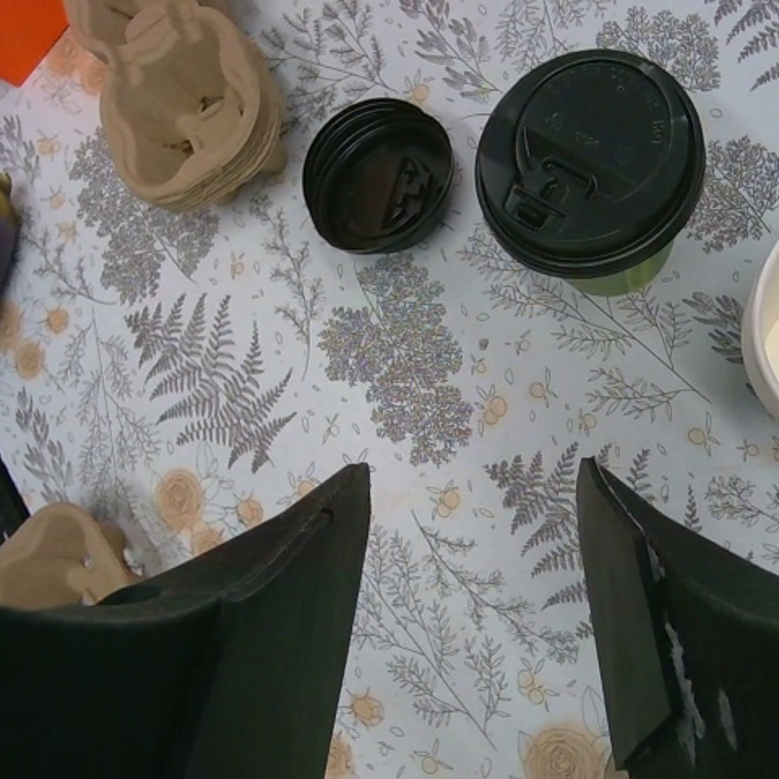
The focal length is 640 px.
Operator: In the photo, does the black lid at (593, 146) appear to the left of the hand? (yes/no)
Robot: no
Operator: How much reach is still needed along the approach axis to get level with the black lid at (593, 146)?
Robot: 14.4cm
